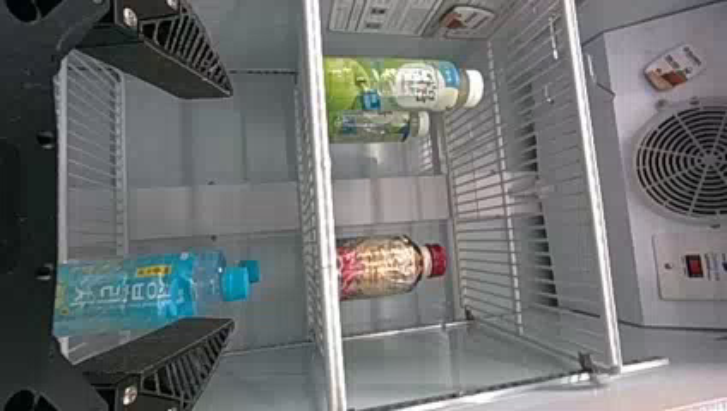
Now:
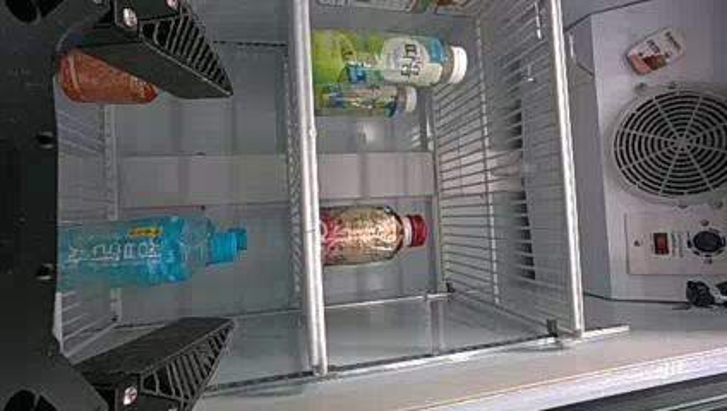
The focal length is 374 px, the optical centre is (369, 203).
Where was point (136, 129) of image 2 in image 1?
[147, 160]
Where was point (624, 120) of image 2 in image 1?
[646, 138]
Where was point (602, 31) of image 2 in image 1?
[617, 49]
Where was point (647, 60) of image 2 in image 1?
[666, 76]
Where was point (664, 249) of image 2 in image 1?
[698, 272]
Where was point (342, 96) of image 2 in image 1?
[353, 122]
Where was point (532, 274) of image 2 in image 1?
[554, 302]
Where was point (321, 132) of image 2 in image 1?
[335, 160]
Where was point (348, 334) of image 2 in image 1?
[366, 373]
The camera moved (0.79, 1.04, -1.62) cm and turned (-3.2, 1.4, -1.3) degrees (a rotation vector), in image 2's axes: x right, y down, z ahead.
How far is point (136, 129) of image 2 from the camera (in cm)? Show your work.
Same point in image 1: (147, 160)
Lens distortion: small
With the camera's turn undone = (147, 160) rotated by (3.2, -1.4, 1.3) degrees = (134, 133)
Shift in y = 133 - 129 = 4 px, too small to triangulate
Depth ≈ 62.5 cm
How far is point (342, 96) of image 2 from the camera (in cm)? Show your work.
Same point in image 1: (353, 122)
Lens distortion: small
With the camera's turn undone = (353, 122) rotated by (3.2, -1.4, 1.3) degrees = (346, 99)
Shift in x = 346 - 342 = 4 px, too small to triangulate
Depth ≈ 52.1 cm
